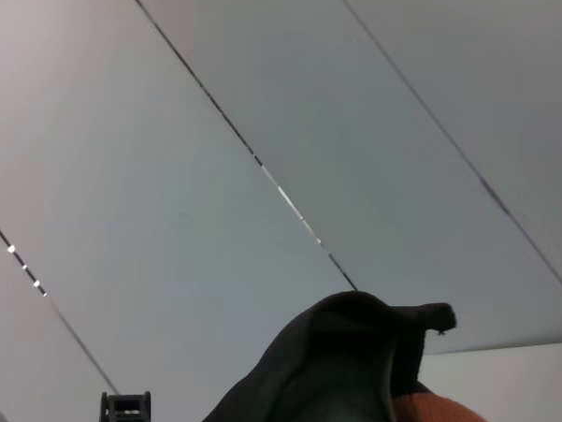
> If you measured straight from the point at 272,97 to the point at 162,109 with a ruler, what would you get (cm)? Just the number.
20.8
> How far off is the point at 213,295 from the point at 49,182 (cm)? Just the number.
30.1
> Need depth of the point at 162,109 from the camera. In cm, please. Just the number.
94.9
